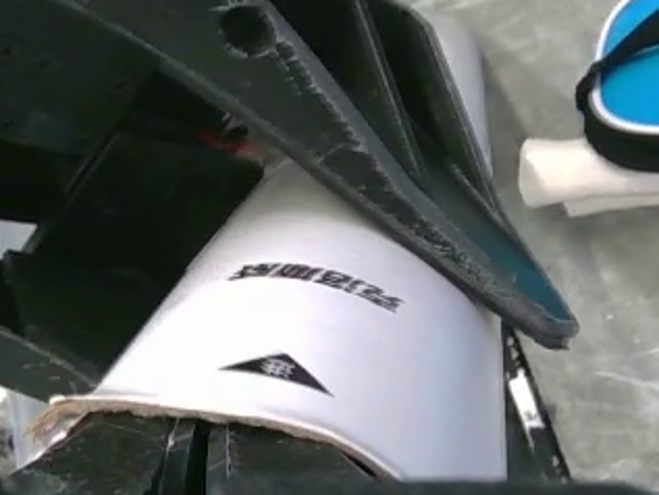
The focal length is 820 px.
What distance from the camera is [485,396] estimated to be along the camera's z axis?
13.1 centimetres

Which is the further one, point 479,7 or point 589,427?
point 479,7

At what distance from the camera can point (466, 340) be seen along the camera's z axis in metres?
0.136

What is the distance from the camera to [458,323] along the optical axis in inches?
5.41

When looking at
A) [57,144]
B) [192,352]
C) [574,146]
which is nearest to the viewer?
[192,352]

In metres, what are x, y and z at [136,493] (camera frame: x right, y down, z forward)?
(-0.017, 0.021, 0.069)

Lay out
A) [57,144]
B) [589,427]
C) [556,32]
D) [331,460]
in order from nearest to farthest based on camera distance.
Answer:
[331,460], [57,144], [589,427], [556,32]

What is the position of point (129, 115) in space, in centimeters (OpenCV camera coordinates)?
(-4.3, -2.9, 17.3)

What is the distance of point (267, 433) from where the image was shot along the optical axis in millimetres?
91

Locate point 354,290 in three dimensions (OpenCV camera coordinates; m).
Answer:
(0.004, 0.006, 0.126)

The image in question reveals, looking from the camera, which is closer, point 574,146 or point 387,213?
point 387,213

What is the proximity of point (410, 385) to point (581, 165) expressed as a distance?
26.8 cm

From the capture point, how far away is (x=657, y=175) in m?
0.339

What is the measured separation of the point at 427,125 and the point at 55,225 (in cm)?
8.6

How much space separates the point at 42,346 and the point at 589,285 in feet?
0.997

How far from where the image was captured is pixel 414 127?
172 mm

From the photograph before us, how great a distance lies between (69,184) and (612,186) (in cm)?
24.9

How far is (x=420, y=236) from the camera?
14.3cm

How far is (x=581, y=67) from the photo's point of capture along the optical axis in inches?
16.59

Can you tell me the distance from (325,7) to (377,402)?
93 millimetres

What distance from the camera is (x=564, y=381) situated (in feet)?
1.351

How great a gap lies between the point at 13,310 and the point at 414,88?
0.324 ft

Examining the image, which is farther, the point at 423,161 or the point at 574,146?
the point at 574,146
